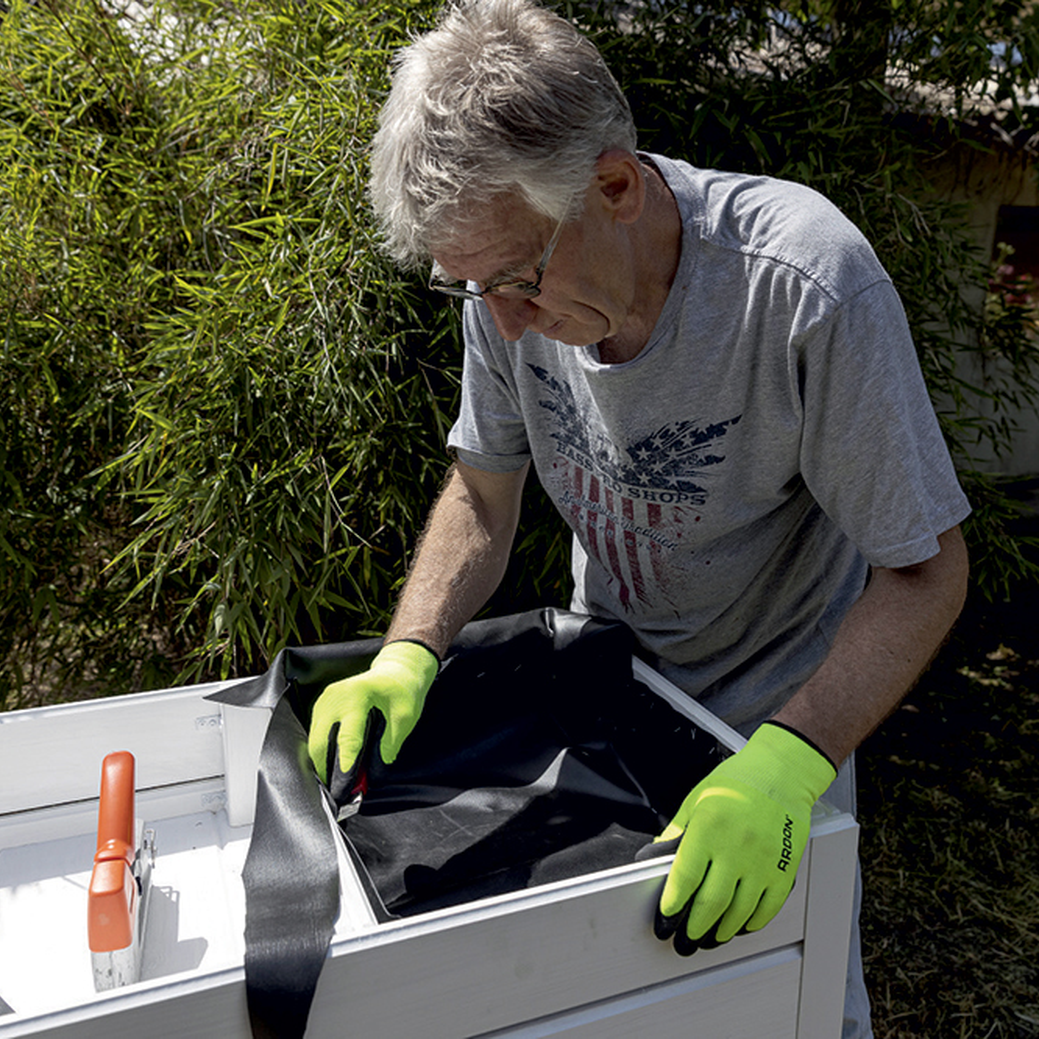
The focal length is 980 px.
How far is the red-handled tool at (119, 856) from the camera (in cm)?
91.6
